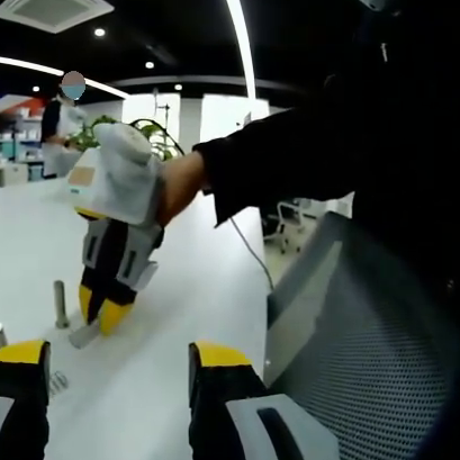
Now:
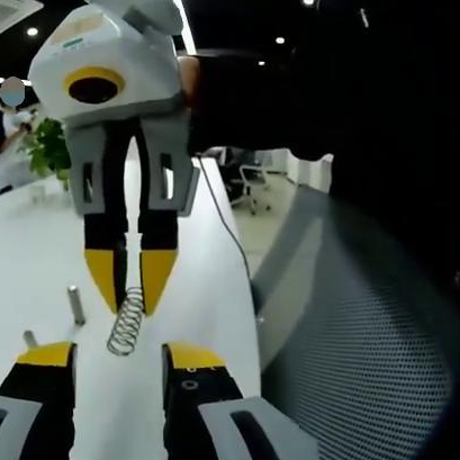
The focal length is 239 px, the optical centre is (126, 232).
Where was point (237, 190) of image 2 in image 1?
[272, 226]
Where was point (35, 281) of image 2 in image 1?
[68, 257]
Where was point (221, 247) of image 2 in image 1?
[243, 268]
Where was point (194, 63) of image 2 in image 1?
moved
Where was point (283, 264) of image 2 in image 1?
[301, 284]
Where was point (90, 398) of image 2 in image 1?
[99, 362]
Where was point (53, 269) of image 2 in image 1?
hidden
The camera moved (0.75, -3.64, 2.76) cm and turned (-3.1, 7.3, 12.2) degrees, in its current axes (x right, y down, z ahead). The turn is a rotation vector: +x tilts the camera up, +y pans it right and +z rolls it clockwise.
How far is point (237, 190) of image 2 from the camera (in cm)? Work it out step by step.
In image 1: (272, 226)
Lens distortion: too large to triangulate
Depth ≈ 341.9 cm
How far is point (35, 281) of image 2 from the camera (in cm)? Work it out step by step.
In image 1: (68, 257)
Lens distortion: too large to triangulate
Depth ≈ 39.3 cm
